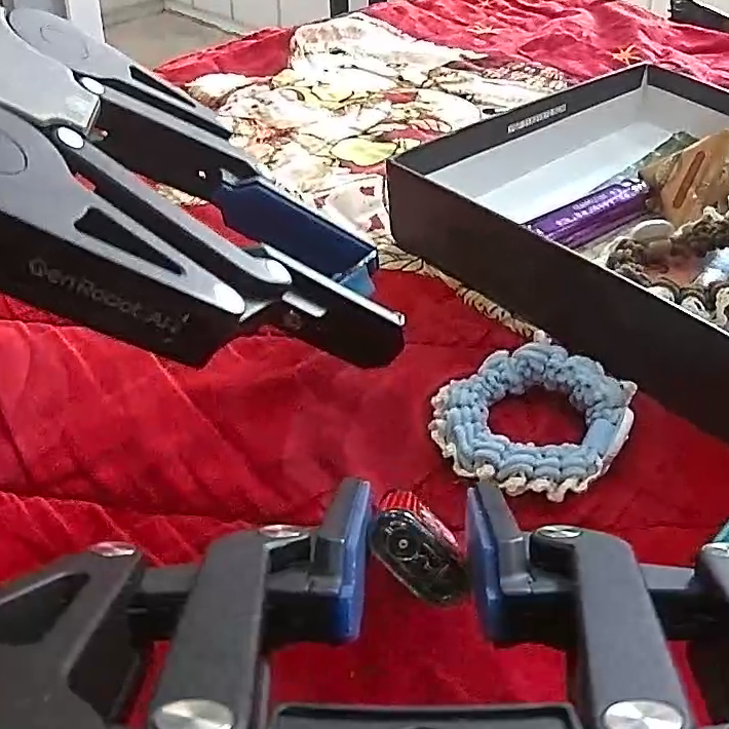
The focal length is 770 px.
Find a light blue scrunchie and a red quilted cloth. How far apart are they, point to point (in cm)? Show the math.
Light blue scrunchie: at (560, 469), depth ≈ 23.4 cm
Red quilted cloth: at (6, 436), depth ≈ 25.0 cm
Difference across the image ≈ 19.6 cm
Depth difference = 25.0 − 23.4 = 1.6 cm
Distance = √(difference across the image² + depth difference²) = √(19.6² + 1.6²) = 19.7 cm
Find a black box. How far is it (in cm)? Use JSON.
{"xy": [674, 367], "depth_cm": 25.6}
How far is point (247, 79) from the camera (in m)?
0.514
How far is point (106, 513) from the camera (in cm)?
22.6
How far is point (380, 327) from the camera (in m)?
0.211
